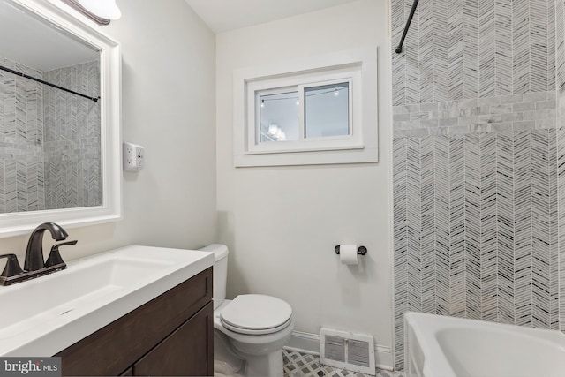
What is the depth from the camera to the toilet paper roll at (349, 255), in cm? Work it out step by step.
Opposite edges: (348, 244), (348, 264)
True size parallel to the image plane ≈ 13.5 cm
Size in the image = 264 − 244 = 20 px
Focal length ≈ 240 px
Depth = focal length × true size ÷ size in the image = 240 × 13.5 ÷ 20 = 162.0 cm
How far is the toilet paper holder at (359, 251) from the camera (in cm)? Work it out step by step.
Opposite edges: (334, 249), (367, 250)
True size parallel to the image plane ≈ 22.7 cm
Size in the image = √((367 − 334)² + (250 − 249)²) = 33 px
Depth = focal length × true size ÷ size in the image = 240 × 22.7 ÷ 33 = 165.1 cm
